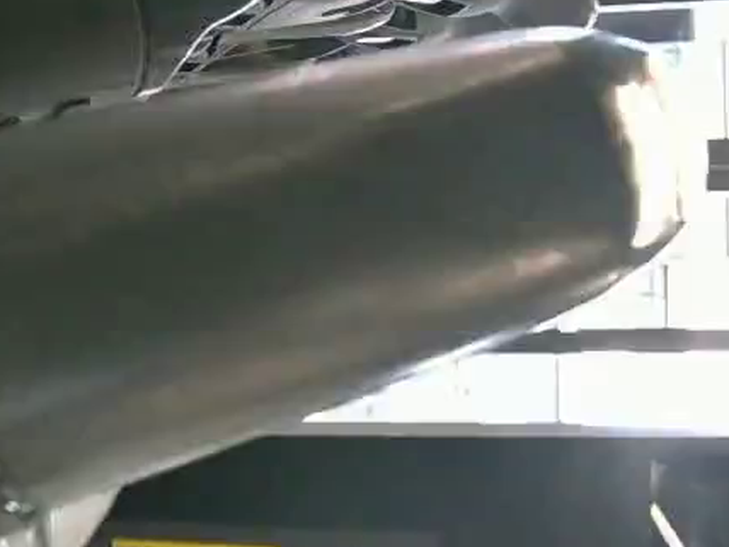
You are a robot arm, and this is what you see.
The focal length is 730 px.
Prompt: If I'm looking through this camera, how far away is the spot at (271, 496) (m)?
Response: 0.352m

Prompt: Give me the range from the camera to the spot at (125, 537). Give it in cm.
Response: 36.0cm

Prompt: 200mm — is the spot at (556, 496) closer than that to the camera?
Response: No

